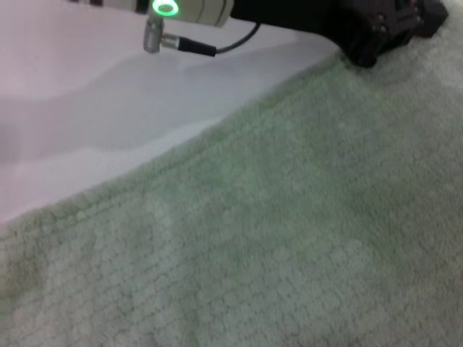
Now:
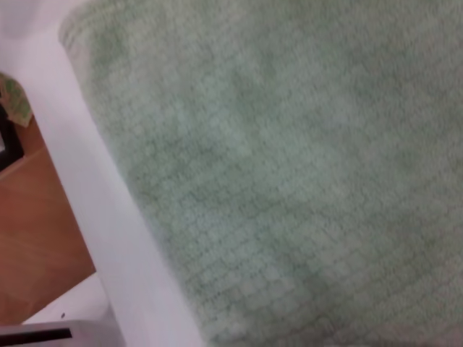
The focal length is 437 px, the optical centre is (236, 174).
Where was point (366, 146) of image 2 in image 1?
out of view
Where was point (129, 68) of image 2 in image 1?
[38, 305]
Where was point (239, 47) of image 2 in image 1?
[163, 302]
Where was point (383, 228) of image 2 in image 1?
out of view
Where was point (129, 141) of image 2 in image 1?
out of view
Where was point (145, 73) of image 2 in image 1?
[54, 315]
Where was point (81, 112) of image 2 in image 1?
out of view
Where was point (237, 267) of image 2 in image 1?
out of view
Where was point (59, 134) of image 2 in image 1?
out of view
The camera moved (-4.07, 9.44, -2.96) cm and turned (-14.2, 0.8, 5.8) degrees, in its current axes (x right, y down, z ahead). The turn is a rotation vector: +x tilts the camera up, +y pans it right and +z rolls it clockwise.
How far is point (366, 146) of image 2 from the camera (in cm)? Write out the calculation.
Same point in image 1: out of view, so can't triangulate
Estimated depth ≈ 24.6 cm
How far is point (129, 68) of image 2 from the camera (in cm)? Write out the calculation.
Same point in image 1: (38, 305)
Lens distortion: small
Without the rotation = (38, 305) rotated by (14.2, -0.8, -5.8) degrees = (48, 212)
Shift in y = 212 - 68 = 144 px
Pixels from centre = 212 - 174 = 38 px
Depth = (focal length × move down - pixels from centre × move ahead) / shift = (437 × 9.44 - 38 × (-2.96)) / 144 = (4125.28 - (-112.48)) / 144 = 4237.76 / 144 = 29.4 cm
